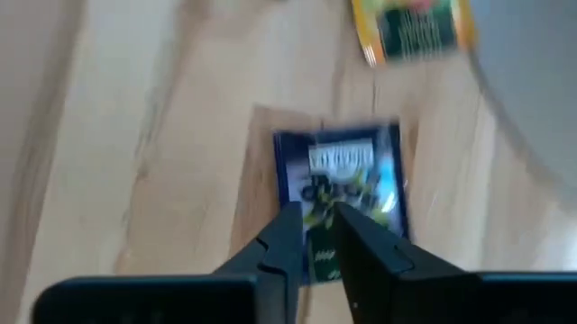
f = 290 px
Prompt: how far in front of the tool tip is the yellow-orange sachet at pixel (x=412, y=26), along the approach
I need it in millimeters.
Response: Approximately 72 millimeters.

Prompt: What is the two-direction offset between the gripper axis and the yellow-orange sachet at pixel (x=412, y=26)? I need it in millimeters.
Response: Right by 51 millimeters, up by 69 millimeters.

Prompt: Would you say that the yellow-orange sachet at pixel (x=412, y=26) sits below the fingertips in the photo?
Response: No.

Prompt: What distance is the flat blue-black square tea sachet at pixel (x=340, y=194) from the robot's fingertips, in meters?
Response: Approximately 0.037 meters.

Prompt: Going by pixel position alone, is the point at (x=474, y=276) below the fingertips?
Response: Yes.

